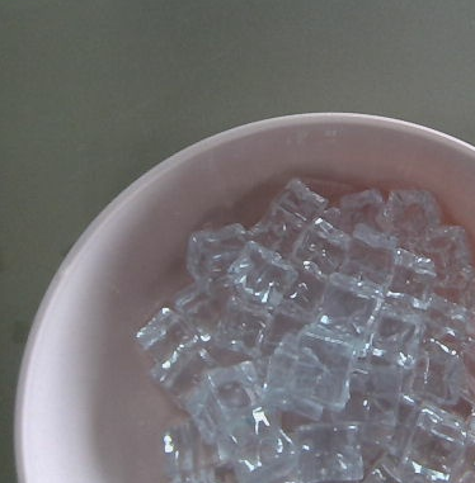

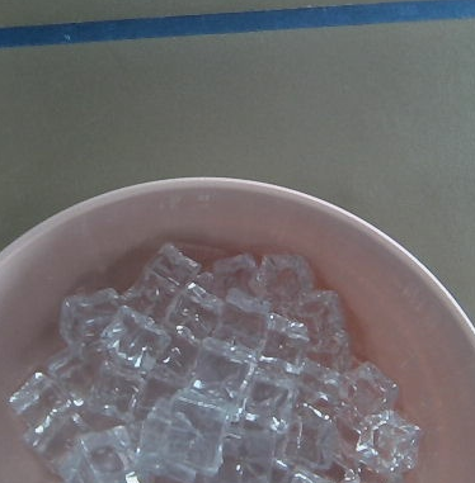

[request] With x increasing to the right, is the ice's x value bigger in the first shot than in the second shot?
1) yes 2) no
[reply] 1
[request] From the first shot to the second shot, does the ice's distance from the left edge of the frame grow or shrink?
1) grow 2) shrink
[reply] 2
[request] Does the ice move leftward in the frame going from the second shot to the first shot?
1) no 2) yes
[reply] 1
